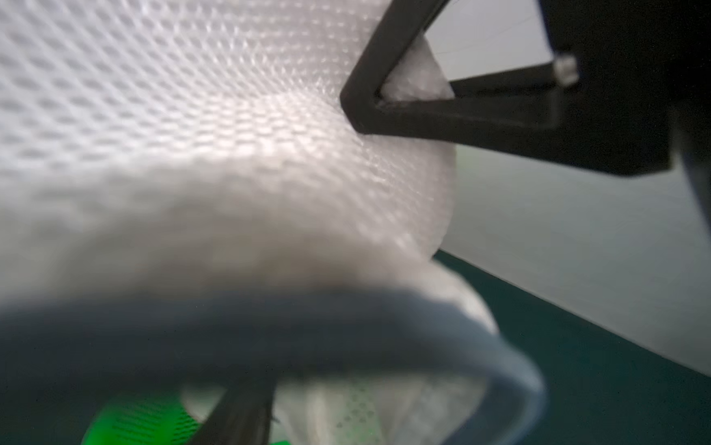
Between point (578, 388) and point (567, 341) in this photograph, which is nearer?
point (578, 388)

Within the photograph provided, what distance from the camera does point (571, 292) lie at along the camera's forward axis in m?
0.570

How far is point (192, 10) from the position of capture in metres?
0.064

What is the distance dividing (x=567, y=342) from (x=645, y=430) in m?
0.121

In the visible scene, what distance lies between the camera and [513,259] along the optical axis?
0.639 meters

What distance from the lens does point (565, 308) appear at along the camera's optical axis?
58.6cm

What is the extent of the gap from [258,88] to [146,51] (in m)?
0.029

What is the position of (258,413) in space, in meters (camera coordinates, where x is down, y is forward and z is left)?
(0.048, 0.074, 0.026)

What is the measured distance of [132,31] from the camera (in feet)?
0.189

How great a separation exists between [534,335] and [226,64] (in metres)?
0.587

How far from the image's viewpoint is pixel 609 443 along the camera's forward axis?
1.205 feet

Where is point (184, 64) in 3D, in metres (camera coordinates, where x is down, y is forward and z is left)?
(-0.038, 0.066, 0.044)

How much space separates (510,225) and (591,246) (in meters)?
0.135

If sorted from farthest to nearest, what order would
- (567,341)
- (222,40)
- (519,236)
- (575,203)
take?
(519,236) > (575,203) > (567,341) > (222,40)

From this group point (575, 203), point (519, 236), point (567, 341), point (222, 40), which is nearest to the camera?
point (222, 40)

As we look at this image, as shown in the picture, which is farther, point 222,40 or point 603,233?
point 603,233

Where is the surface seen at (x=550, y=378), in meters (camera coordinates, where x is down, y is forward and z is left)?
(0.214, 0.435, -0.286)

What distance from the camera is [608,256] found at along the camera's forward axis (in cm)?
51.2

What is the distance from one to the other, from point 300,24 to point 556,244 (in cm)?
64.3

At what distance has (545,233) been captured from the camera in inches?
22.69

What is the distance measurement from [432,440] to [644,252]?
1.990ft

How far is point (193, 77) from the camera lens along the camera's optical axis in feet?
0.224

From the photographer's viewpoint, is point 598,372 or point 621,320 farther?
point 621,320
